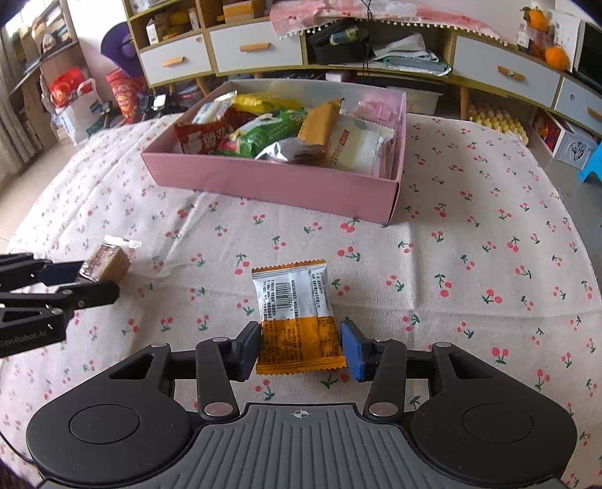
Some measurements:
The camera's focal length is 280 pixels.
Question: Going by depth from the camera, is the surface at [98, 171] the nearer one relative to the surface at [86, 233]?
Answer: Nope

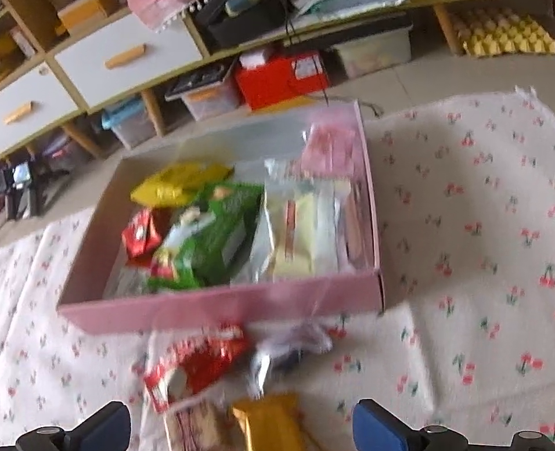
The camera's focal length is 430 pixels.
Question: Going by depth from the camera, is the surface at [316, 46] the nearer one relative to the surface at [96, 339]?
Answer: Nope

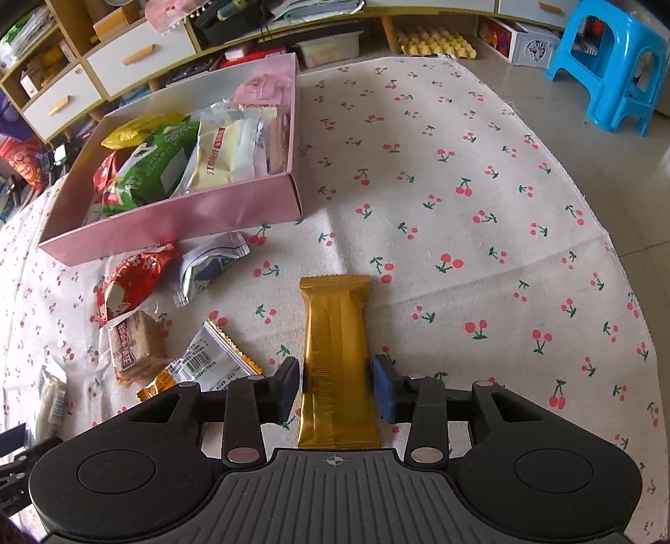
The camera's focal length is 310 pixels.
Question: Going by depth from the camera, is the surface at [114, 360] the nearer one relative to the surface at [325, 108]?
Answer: Yep

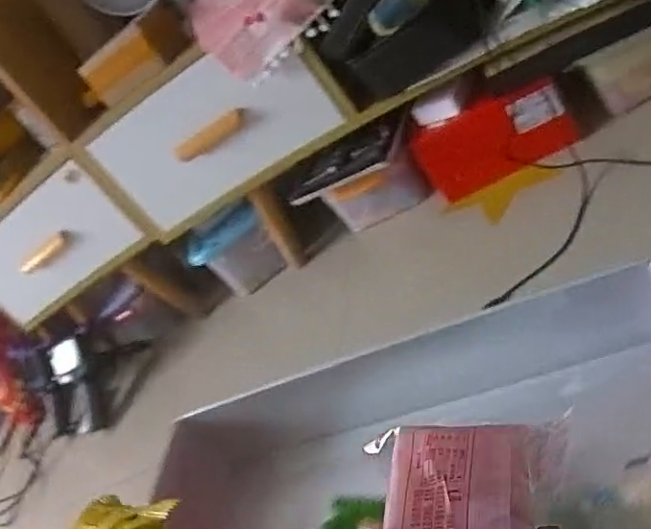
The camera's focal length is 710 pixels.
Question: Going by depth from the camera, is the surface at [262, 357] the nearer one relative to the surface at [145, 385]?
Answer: Yep

